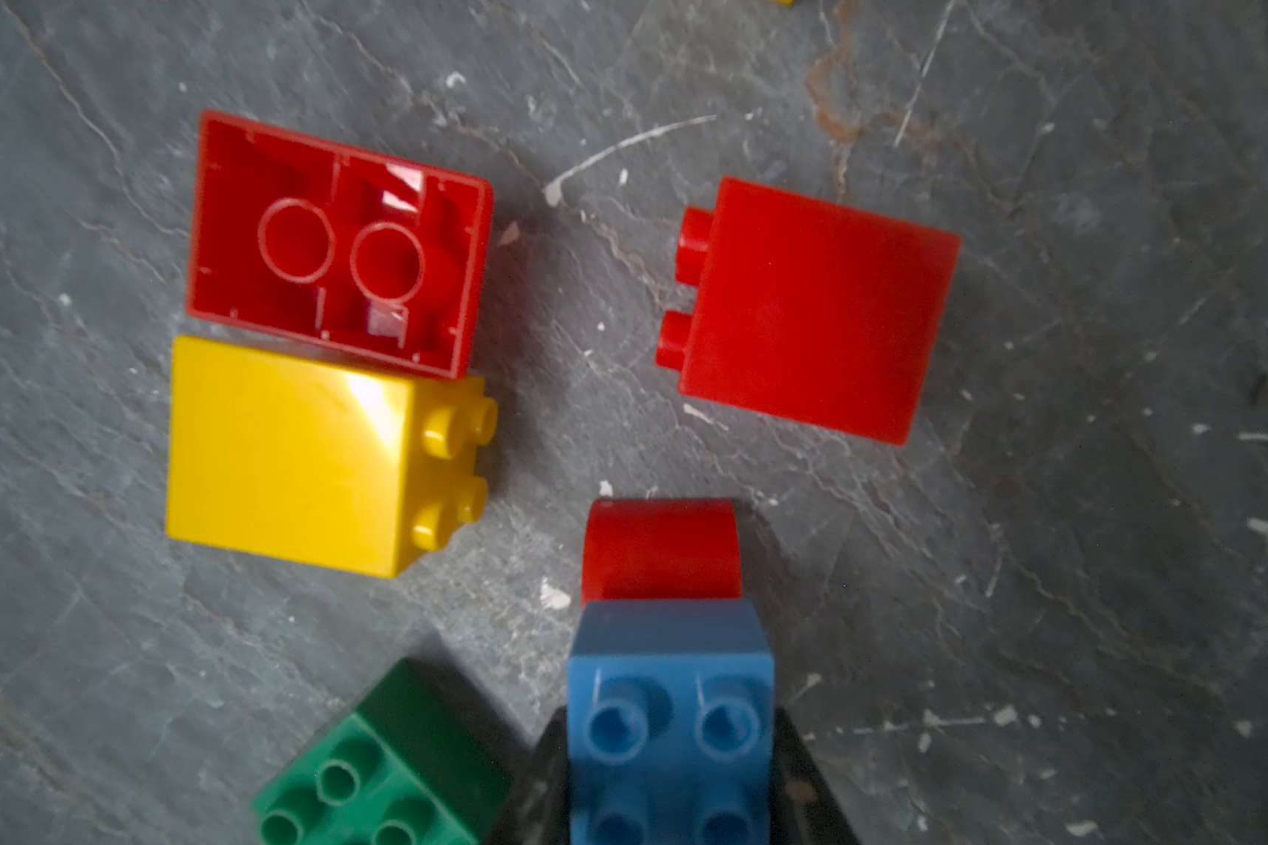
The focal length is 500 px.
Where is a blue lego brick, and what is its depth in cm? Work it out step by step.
Pixel: (672, 662)
Edge pixels: (568, 744), (772, 744)
Span in pixels = 772 - 568 = 204 px
Real span: about 3.0 cm
Depth = focal length * real span / span in pixels = 500 * 3.0 / 204 = 7.4 cm
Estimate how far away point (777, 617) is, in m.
0.118
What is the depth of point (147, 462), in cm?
11.3
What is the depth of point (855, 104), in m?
0.103
